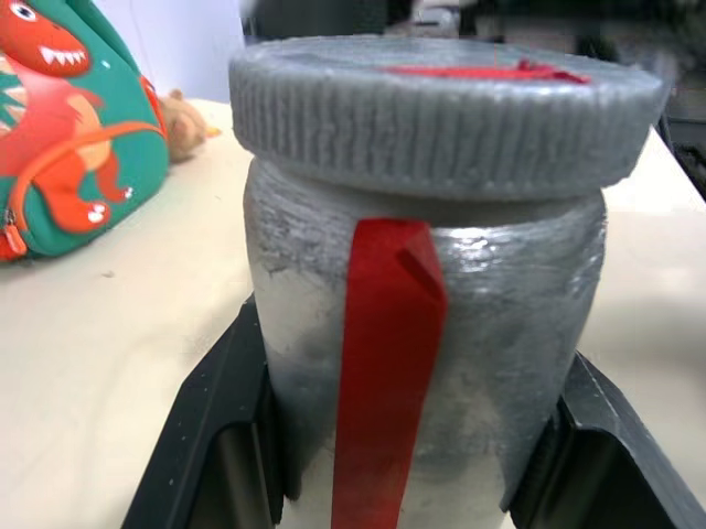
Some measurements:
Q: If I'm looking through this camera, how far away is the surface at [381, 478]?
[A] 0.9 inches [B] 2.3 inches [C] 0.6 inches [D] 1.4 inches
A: B
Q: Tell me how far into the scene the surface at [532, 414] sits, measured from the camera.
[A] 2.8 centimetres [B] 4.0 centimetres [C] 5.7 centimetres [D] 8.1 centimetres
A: C
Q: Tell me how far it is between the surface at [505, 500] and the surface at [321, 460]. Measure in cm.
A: 2.9 centimetres
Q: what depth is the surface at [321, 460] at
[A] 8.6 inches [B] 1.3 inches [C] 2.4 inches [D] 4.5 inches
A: C
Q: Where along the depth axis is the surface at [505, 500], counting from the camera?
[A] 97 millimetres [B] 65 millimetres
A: B
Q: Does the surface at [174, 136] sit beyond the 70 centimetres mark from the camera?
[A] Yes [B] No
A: B
